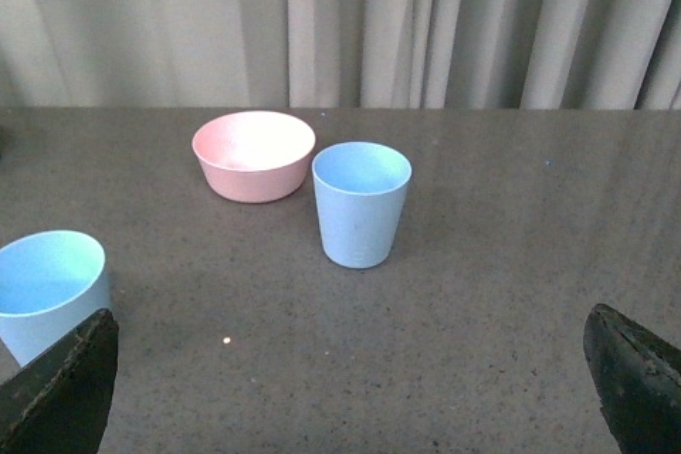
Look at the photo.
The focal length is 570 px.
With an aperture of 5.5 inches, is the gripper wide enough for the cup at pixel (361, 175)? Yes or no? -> Yes.
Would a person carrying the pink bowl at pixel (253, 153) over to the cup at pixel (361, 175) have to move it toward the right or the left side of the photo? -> right
